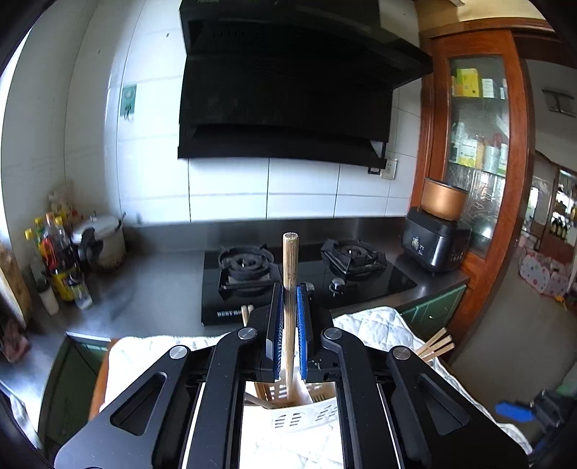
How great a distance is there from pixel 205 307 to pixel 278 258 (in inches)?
14.84

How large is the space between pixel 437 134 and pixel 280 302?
4.229 feet

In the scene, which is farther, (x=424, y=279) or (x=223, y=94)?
(x=424, y=279)

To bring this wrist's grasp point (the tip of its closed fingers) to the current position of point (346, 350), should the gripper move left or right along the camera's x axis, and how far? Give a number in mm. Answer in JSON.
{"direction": "right", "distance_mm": 20}

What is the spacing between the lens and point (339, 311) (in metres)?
0.605

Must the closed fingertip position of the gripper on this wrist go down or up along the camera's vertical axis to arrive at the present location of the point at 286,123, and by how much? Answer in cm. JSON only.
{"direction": "up", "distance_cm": 43.9}

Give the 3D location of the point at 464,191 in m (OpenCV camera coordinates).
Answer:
(0.722, -0.175, 0.707)

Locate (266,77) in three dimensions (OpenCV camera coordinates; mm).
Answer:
(-88, -560, 656)

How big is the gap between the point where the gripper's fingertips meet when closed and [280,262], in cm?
72.3

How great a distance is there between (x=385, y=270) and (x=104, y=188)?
4.026 feet

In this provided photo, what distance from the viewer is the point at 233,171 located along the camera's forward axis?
0.846 meters

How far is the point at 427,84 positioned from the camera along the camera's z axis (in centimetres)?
87.0

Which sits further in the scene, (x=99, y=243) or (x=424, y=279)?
(x=424, y=279)

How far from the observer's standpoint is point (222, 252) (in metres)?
0.769

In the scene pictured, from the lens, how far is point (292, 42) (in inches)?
21.20

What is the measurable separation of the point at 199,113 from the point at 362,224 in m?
0.899

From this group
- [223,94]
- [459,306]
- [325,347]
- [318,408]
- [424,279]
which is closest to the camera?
[325,347]

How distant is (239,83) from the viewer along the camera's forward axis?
25.14 inches

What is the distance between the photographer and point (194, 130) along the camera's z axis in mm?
692

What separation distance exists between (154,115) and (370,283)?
3.414ft

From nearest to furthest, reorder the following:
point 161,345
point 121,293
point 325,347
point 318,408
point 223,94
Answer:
point 325,347 < point 318,408 < point 161,345 < point 121,293 < point 223,94

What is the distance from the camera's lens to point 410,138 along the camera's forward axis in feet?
3.356

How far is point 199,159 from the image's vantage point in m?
0.787

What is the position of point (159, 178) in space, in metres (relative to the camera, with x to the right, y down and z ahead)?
(-0.524, -0.220, 0.760)

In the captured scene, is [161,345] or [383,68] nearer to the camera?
[161,345]

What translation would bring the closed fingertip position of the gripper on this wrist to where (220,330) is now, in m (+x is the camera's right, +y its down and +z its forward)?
(-0.177, 0.207, 0.370)

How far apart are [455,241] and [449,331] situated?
0.546 metres
